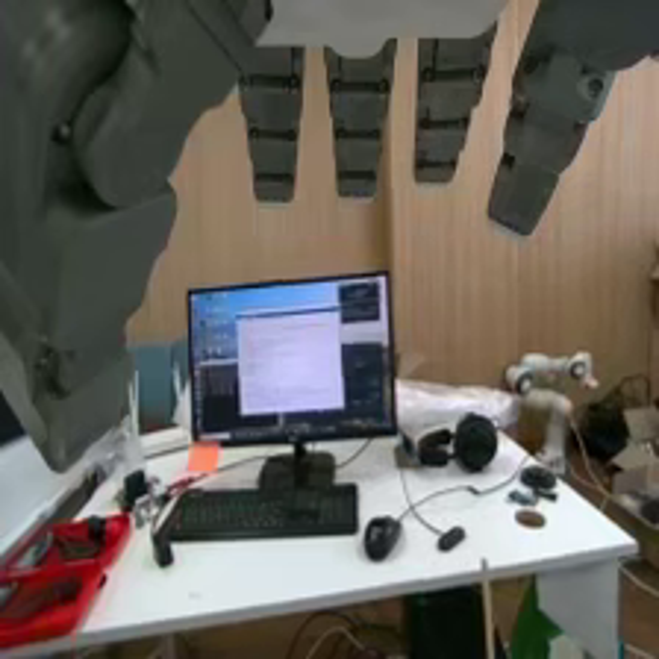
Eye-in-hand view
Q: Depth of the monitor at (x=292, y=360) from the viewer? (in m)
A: Roughly 1.055 m
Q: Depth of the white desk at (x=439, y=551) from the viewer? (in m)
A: Roughly 0.771 m
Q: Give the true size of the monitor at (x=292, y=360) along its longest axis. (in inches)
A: Roughly 20.7 in
